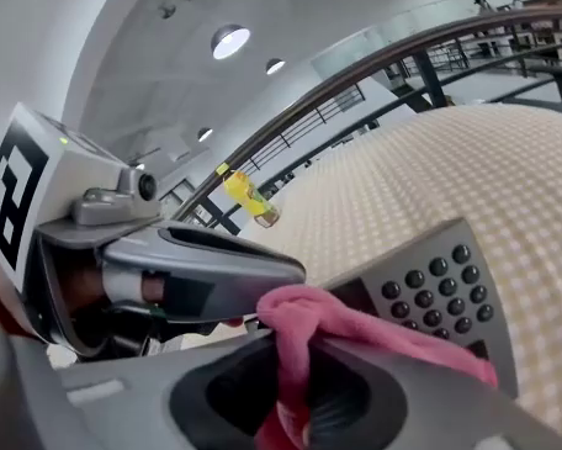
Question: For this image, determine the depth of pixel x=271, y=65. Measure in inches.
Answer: 175.9 in.

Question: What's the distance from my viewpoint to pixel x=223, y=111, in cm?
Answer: 604.8 cm.

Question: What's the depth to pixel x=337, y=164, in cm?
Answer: 58.7 cm.

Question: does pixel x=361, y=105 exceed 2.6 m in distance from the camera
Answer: Yes.

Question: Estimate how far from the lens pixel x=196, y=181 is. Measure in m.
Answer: 7.022 m.

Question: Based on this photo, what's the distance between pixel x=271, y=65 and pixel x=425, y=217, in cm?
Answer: 625.1 cm.

